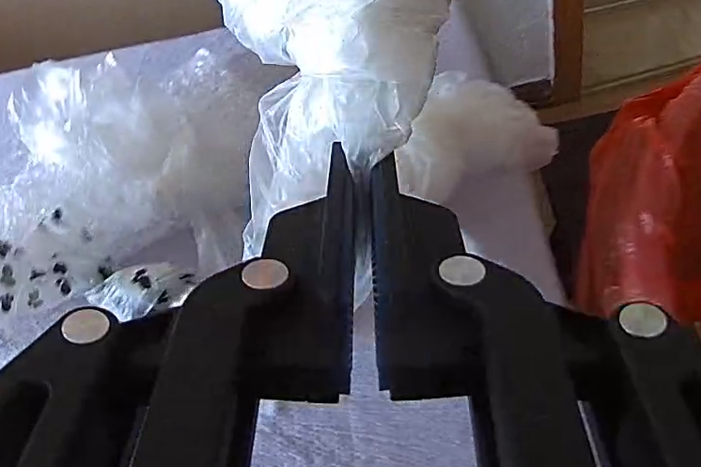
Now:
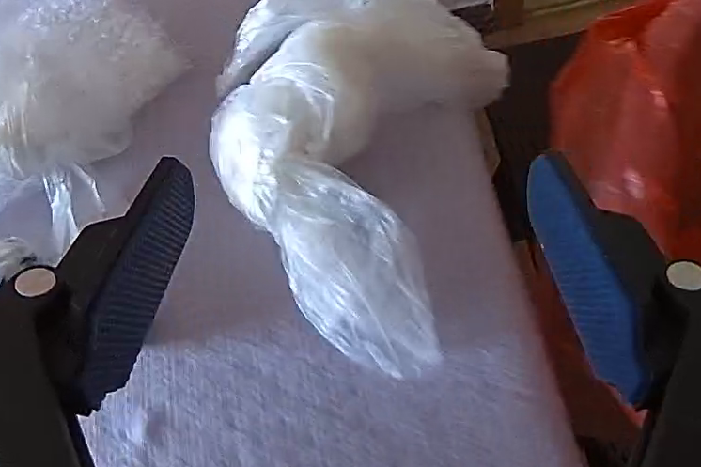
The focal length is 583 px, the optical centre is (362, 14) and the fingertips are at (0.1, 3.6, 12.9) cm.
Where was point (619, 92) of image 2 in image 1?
[638, 162]
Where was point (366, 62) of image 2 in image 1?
[453, 135]
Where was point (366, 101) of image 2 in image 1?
[453, 164]
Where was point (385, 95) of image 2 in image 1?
[466, 160]
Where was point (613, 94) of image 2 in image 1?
[633, 164]
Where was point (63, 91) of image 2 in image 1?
[211, 152]
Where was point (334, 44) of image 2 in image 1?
[431, 122]
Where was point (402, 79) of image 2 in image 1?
[479, 148]
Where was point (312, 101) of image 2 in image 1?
[416, 163]
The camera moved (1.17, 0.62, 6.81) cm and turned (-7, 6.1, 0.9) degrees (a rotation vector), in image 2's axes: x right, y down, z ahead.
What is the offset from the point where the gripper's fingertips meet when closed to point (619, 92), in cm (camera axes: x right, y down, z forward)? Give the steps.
Match in image 1: (638, 162)
Lens distortion: too large to triangulate
Depth ≈ 17.5 cm
Right of the camera ≈ 8.4 cm
Down from the camera ≈ 2.5 cm
From the fingertips = (right, down, depth) − fingertips = (8.4, 2.5, 17.5) − (0.1, 3.6, 12.9) = (8.3, -1.1, 4.6) cm
Would closing now pinch that exact spot? no
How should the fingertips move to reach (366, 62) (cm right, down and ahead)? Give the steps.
Match in image 1: (453, 135)
Lens distortion: too large to triangulate
Depth ≈ 18.1 cm
Right of the camera = (x − centre x) × depth ÷ focal length = (366 − 362) × 18.1 ÷ 583 = 0.1 cm
Down from the camera = (y − centre y) × depth ÷ focal length = (62 − 14) × 18.1 ÷ 583 = 1.5 cm
From the fingertips = (right, down, depth) − fingertips = (0.1, 1.5, 18.1) − (0.1, 3.6, 12.9) = (0.0, -2.1, 5.2) cm
Would closing now pinch that exact spot? no
